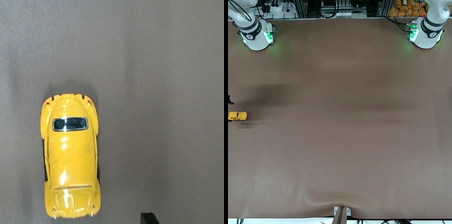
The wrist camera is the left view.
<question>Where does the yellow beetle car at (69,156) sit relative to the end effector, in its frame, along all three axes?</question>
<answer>right 0.1 centimetres, up 2.8 centimetres, forward 4.4 centimetres</answer>
